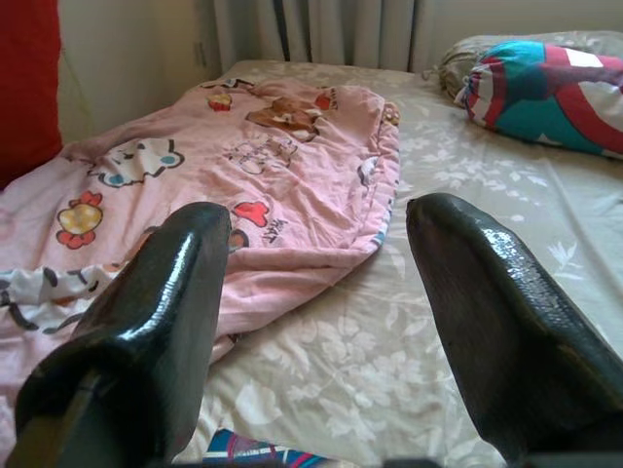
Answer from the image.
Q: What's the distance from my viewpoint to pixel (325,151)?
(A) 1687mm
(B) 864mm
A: B
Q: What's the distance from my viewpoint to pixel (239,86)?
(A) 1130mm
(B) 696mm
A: A
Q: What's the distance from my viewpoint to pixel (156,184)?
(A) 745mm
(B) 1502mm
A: A
